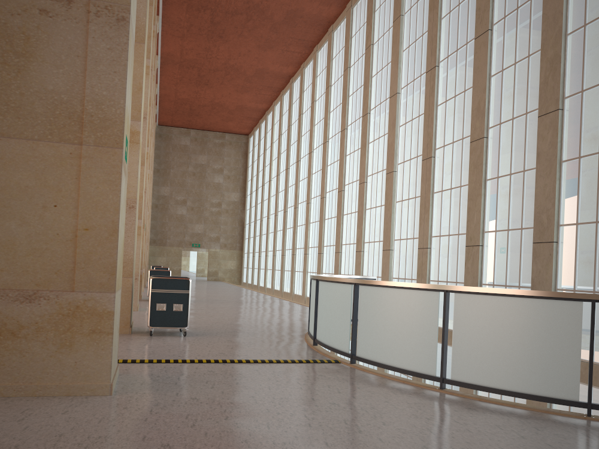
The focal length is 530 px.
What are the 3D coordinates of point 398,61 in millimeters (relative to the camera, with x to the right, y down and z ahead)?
(4396, -7259, 24229)

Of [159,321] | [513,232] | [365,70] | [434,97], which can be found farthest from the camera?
[365,70]

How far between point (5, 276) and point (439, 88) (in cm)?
1750

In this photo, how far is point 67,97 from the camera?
755 centimetres

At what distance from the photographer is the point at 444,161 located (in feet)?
65.3

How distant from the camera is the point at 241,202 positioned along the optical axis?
2469 inches

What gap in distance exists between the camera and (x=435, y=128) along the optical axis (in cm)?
2064

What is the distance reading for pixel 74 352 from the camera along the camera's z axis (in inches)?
287

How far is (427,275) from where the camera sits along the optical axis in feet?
66.2

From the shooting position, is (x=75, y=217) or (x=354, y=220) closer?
(x=75, y=217)

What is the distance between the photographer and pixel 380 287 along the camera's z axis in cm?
1009

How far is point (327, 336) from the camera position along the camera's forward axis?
1201cm

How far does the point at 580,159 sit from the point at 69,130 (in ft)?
39.0

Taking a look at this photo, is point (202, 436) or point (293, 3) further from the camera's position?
point (293, 3)

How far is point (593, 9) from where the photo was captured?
13601 millimetres

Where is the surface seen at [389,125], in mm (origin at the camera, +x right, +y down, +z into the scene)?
(4112, -4503, 24566)

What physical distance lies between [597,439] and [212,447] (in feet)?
15.4

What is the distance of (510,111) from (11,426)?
50.6 ft

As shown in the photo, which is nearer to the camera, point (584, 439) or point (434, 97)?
point (584, 439)

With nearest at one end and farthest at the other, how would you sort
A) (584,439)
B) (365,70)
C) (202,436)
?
(202,436), (584,439), (365,70)

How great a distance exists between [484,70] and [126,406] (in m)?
15.5

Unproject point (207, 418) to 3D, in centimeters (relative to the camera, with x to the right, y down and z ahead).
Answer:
(-115, 242, 649)

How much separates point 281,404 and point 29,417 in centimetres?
320
